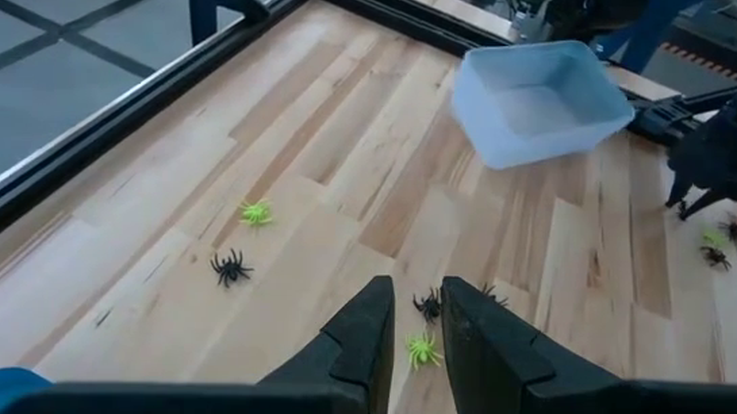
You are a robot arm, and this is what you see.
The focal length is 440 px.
In camera coordinates, the point at (442, 43) has a depth of 0.64 m.
In camera coordinates, the point at (441, 142) has a depth of 0.51 m.
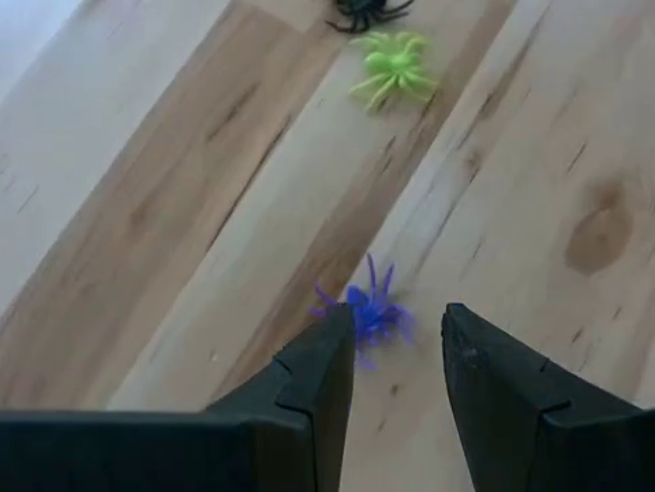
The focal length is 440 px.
In camera coordinates, the point at (138, 425) has a depth of 0.04 m.
In camera coordinates, the point at (201, 134) has a depth of 0.15 m.
